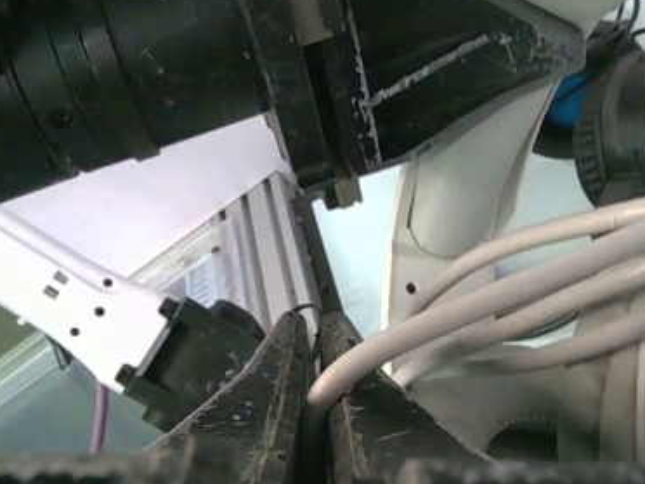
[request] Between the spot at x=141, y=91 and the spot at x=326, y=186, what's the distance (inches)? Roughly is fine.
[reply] 2 inches
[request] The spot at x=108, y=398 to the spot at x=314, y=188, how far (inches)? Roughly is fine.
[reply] 23 inches
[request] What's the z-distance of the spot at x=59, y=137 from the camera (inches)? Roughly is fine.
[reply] 7 inches
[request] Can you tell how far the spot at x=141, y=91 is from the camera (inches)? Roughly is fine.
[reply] 7 inches
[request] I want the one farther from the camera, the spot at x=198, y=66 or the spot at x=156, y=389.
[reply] The spot at x=156, y=389
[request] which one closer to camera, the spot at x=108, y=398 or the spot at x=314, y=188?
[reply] The spot at x=314, y=188
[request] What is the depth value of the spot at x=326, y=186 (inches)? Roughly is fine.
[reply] 8 inches
